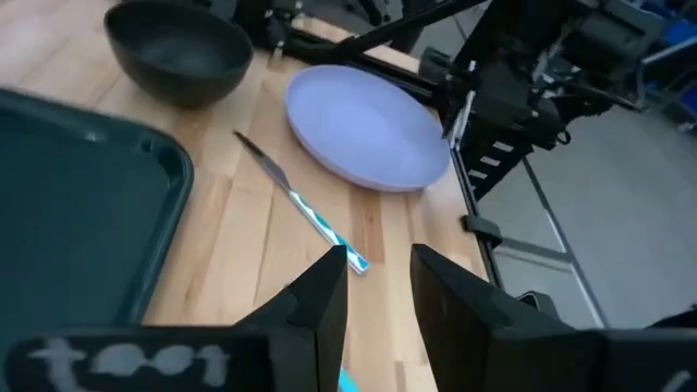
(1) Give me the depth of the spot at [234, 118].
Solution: 44.4 cm.
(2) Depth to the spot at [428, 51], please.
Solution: 43.1 cm.
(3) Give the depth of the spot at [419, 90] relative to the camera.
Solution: 65.8 cm.
